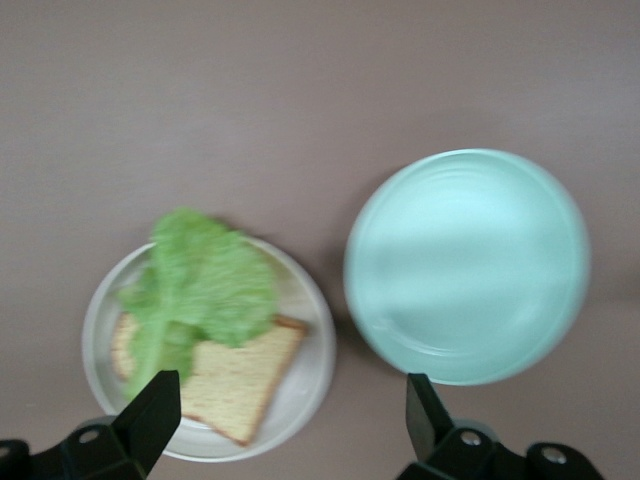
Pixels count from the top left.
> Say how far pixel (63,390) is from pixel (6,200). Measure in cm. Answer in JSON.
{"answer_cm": 17.1}
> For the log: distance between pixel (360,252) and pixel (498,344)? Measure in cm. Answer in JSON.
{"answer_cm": 15.1}
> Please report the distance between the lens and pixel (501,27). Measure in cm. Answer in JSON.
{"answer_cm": 32.4}
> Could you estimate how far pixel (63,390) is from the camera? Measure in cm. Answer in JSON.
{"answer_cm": 33.9}
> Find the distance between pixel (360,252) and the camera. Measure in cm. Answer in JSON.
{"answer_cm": 31.9}
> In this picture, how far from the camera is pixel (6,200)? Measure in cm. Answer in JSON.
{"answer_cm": 31.9}
